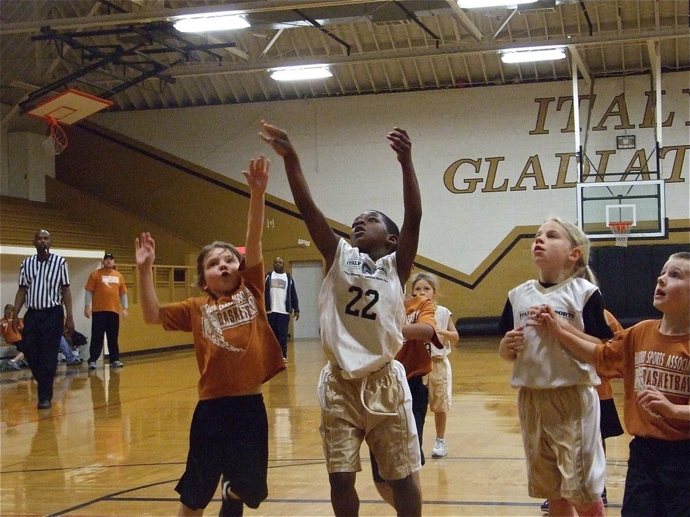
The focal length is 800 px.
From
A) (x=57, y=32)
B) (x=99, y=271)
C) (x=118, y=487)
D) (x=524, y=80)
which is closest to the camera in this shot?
(x=118, y=487)

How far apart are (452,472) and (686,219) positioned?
1428 cm

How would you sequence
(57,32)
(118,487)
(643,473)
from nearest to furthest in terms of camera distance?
(643,473) → (118,487) → (57,32)

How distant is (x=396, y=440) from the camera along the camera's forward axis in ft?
10.5

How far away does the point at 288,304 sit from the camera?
550 inches

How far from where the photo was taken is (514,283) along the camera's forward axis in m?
18.7

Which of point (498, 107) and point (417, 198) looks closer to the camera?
point (417, 198)

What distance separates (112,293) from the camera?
12984 mm

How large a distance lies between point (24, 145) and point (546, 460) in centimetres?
2006

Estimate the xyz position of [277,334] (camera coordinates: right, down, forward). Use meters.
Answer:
(-1.12, 1.26, 13.12)

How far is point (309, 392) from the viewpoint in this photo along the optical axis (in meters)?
9.69

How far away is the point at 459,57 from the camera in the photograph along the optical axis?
59.4 ft

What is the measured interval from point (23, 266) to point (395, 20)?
9.89 m

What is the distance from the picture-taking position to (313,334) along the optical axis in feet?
67.8

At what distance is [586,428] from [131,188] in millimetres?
19614

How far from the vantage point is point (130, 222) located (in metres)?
20.7

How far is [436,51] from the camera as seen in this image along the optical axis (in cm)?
1602

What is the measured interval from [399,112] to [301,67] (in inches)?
152

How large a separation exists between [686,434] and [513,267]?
52.6ft

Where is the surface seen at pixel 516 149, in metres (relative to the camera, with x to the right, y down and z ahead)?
(4.01, -2.55, 18.64)

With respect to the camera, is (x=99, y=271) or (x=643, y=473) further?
(x=99, y=271)

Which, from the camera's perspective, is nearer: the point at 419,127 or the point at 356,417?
the point at 356,417

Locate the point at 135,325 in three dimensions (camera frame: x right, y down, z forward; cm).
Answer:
(-436, 140, 1658)
